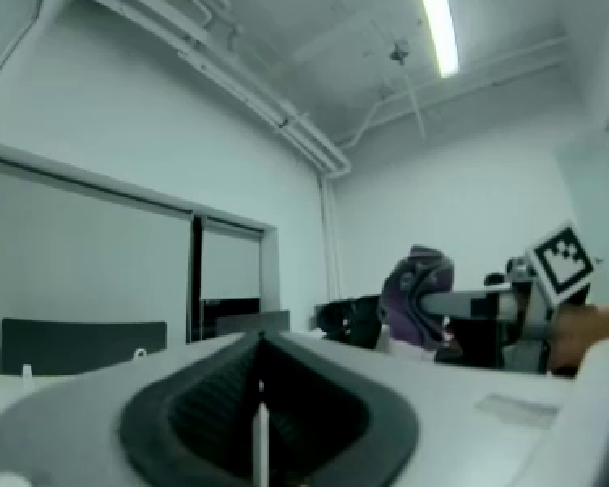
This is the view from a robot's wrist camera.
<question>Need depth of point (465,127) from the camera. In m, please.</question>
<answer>Roughly 2.82 m.</answer>
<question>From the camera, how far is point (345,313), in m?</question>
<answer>Close to 1.41 m.</answer>
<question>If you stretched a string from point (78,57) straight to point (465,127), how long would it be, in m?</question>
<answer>The distance is about 4.05 m.</answer>
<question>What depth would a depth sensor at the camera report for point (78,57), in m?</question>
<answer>The camera is 0.83 m from point (78,57).</answer>
